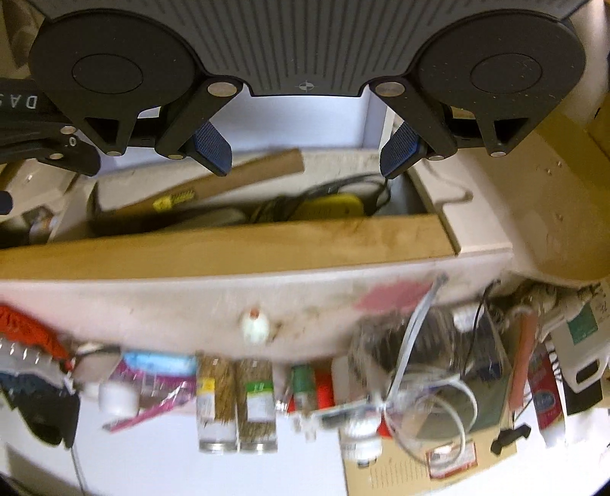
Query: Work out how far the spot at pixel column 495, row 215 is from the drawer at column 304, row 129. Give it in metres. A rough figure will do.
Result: 0.28
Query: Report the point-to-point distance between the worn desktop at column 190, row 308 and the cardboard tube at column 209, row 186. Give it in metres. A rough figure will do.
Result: 0.15
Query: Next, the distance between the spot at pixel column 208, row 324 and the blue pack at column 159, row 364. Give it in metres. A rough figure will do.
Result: 0.18
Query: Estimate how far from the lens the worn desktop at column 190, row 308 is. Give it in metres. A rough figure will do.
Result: 0.24
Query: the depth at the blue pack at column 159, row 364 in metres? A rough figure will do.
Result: 0.37
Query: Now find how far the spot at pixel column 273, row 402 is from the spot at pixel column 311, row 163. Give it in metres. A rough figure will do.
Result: 0.34
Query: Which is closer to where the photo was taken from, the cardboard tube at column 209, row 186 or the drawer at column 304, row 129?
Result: cardboard tube
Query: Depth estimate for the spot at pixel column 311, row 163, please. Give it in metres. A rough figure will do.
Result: 0.34
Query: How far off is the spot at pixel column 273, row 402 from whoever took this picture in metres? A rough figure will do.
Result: 0.37
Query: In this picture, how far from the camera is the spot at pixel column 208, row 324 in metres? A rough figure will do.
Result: 0.28
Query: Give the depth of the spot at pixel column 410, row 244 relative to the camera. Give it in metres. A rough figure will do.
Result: 0.24
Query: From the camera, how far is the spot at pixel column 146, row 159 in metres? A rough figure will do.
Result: 0.39
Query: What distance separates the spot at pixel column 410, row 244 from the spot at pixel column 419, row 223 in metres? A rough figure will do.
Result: 0.03
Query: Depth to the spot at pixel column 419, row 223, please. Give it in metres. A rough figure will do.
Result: 0.25
